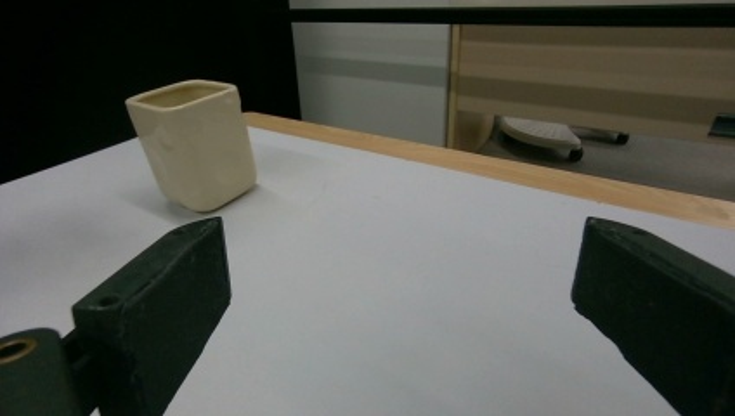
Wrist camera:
Question: Planning a pinch grasp on the cup: how wide is it? Answer in cm.
Answer: 9.4 cm.

